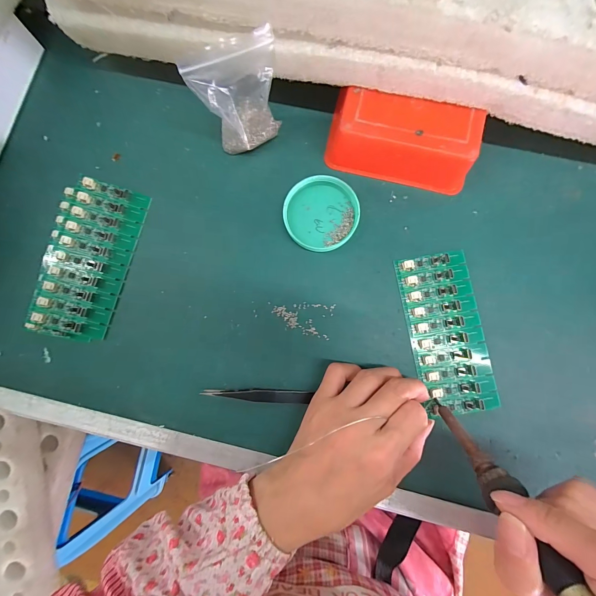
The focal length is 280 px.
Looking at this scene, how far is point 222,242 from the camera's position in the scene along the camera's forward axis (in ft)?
0.857

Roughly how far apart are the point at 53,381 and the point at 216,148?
10.29 inches

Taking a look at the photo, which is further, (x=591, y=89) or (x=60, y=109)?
(x=60, y=109)

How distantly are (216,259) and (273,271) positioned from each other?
0.180ft

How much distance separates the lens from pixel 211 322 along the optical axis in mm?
253

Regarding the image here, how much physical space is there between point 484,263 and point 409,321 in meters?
0.086

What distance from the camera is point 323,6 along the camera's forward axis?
0.181 m

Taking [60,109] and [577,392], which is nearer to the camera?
[577,392]

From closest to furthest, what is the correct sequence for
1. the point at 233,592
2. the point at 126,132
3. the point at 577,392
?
1. the point at 233,592
2. the point at 577,392
3. the point at 126,132

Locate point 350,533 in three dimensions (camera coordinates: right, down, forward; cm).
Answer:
(5.9, 26.5, 31.5)

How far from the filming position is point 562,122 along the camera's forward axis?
0.218 metres

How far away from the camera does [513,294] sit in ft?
0.815

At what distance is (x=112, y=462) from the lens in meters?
0.951

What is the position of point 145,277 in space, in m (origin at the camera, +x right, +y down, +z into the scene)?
(-0.140, -0.019, 0.259)

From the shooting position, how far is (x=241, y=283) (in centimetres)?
25.9

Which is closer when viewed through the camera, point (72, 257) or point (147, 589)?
point (147, 589)

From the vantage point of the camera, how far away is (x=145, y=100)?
10.94 inches

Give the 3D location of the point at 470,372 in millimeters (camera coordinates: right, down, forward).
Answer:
(147, 64, 239)

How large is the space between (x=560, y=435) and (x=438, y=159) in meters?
0.252

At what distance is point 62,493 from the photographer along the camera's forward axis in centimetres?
44.5

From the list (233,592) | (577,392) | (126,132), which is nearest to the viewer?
(233,592)

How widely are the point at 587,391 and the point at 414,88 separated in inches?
11.39

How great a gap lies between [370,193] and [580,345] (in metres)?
0.226
